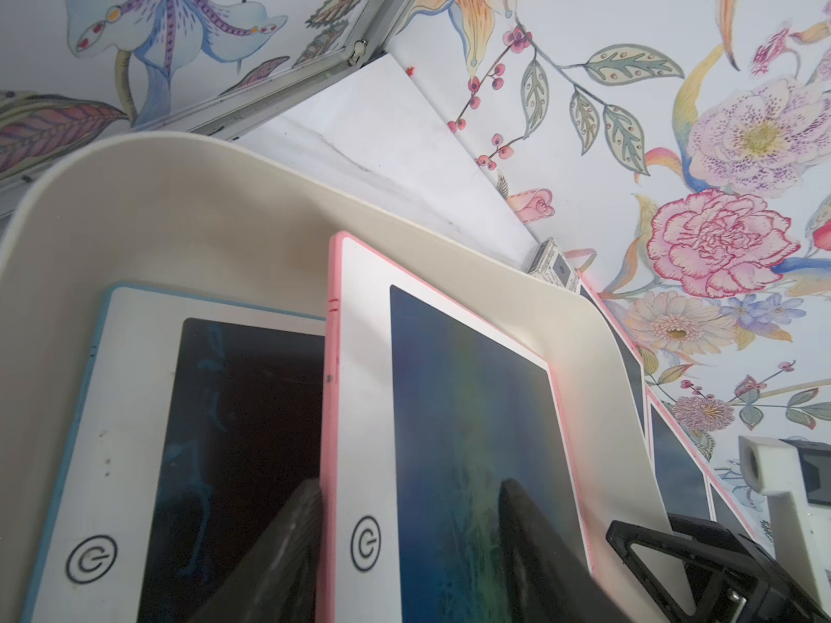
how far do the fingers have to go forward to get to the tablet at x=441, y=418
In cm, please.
approximately 4.9cm
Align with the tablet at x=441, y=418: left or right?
right
